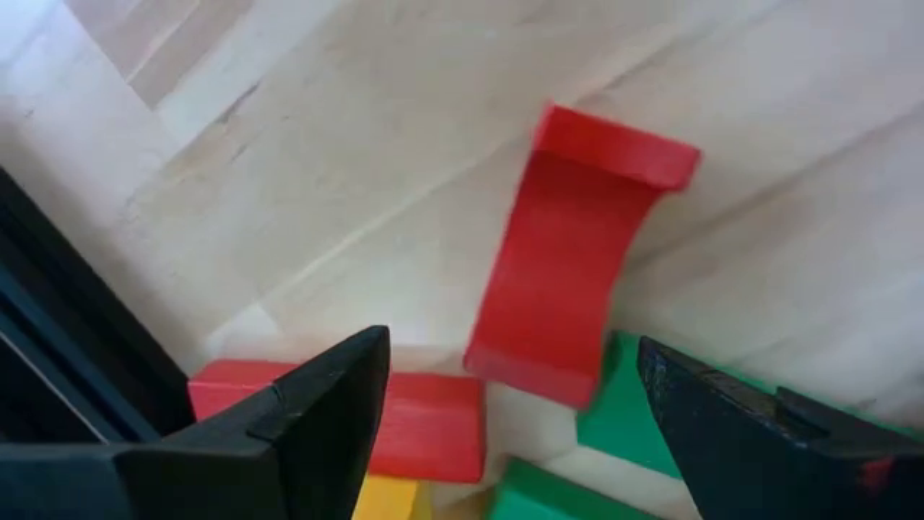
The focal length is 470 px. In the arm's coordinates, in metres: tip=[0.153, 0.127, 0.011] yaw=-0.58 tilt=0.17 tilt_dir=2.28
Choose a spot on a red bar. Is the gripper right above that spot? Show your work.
Red bar: at (571, 275)
Where the gripper would land: (509, 346)
Offset right in the image ≈ 0.014 m
Offset up in the image ≈ 0.017 m
Image right, in the arm's axes = (cos(yaw), sin(yaw)) = (cos(-0.58), sin(-0.58)) = (0.836, -0.548)
Image up, in the arm's axes = (-sin(yaw), cos(yaw)) = (0.548, 0.836)
Move = offset right × image right + offset up × image up = 0.014 × (0.836, -0.548) + 0.017 × (0.548, 0.836) = (0.021, 0.007) m
Target = tip + move = (0.153, 0.127) + (0.021, 0.007) = (0.174, 0.134) m
Distance to move = √(0.021² + 0.007²) = 0.022 m
Lined up (within 0.02 m)? 0.022 ≥ 0.02, so no
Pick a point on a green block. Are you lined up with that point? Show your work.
Green block: at (635, 419)
Where the gripper would land: (509, 346)
Offset right in the image ≈ 0.035 m
Offset up in the image ≈ -0.027 m
Image right, in the arm's axes = (cos(yaw), sin(yaw)) = (cos(-0.58), sin(-0.58)) = (0.836, -0.548)
Image up, in the arm's axes = (-sin(yaw), cos(yaw)) = (0.548, 0.836)
Move = offset right × image right + offset up × image up = 0.035 × (0.836, -0.548) + (-0.027) × (0.548, 0.836) = (0.014, -0.042) m
Target = tip + move = (0.153, 0.127) + (0.014, -0.042) = (0.167, 0.085) m
Distance to move = √(0.014² + (-0.042)²) = 0.044 m
Lined up (within 0.02 m)? 0.044 ≥ 0.02, so no
